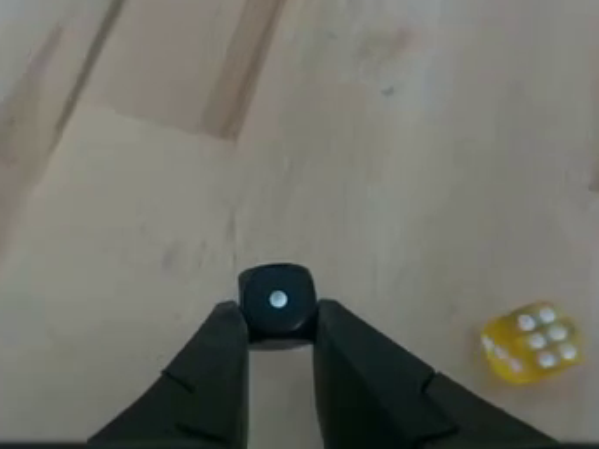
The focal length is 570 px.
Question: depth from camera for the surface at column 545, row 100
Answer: It's 15.8 cm away.

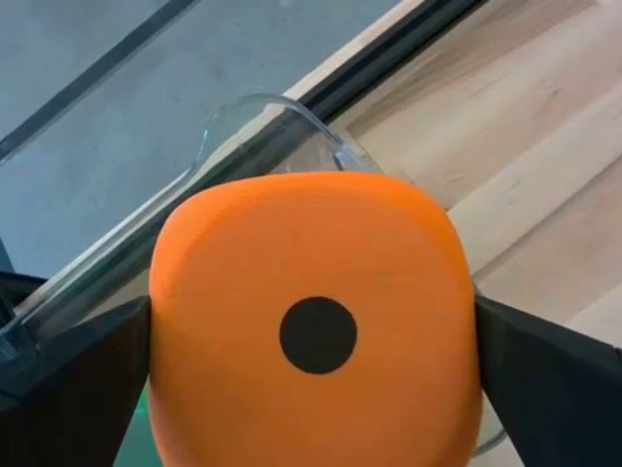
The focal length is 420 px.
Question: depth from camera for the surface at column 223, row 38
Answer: It's 134.0 cm away.

